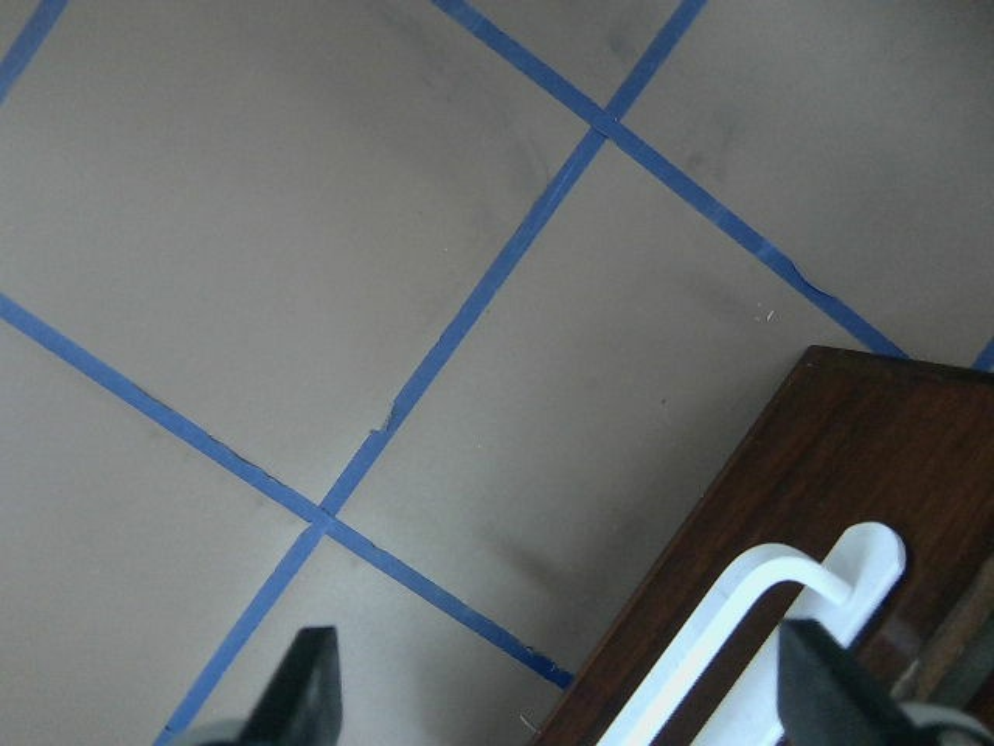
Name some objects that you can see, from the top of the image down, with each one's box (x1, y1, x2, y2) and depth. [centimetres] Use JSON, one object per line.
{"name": "dark brown wooden board", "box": [533, 347, 994, 746], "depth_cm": 28.8}
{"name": "white door handle", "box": [598, 522, 905, 746], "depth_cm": 21.7}

